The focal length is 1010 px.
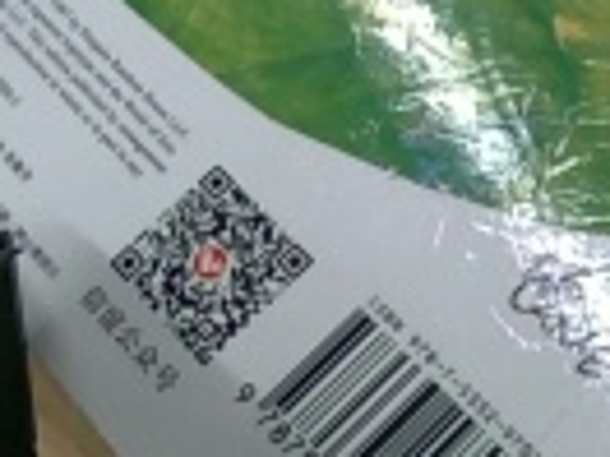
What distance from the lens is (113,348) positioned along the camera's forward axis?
0.274 feet

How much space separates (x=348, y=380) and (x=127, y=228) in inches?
0.90

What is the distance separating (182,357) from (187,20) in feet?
0.100

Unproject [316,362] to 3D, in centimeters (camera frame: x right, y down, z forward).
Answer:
(0.1, 1.1, 8.0)

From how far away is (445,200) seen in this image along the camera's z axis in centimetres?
8.2

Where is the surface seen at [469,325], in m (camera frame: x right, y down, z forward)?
(0.013, 0.008, 0.079)

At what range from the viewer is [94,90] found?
0.295 ft

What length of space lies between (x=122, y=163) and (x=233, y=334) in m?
0.018

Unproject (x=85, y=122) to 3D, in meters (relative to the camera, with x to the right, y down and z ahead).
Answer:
(-0.019, -0.009, 0.089)

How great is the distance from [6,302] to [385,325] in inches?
1.18

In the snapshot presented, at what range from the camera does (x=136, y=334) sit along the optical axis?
83mm

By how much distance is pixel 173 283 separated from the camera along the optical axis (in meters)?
0.084

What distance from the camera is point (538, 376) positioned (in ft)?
0.252

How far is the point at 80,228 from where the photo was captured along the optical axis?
87 mm

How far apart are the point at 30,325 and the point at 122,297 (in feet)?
0.034

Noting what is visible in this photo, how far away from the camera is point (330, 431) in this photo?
0.078 metres

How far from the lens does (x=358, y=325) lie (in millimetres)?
80

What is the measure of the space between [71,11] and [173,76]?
1.2 centimetres
